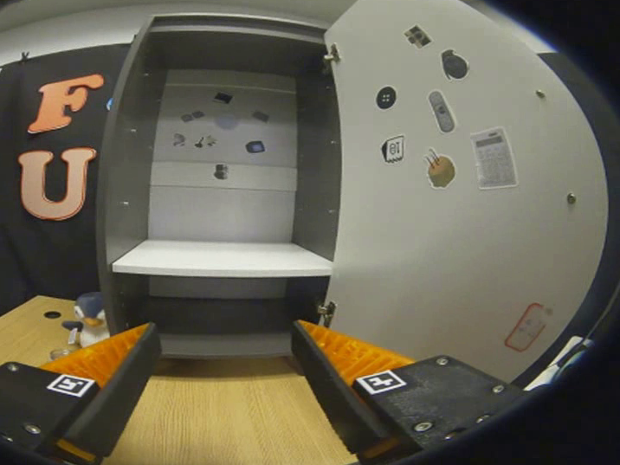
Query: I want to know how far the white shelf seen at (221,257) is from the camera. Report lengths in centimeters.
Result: 55 centimeters
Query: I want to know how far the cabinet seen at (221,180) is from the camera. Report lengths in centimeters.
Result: 73 centimeters
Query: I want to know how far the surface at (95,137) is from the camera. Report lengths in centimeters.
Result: 72 centimeters
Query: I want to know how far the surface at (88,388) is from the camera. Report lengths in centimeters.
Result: 5 centimeters
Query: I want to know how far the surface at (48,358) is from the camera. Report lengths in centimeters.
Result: 35 centimeters
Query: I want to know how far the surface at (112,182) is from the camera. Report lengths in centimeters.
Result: 35 centimeters
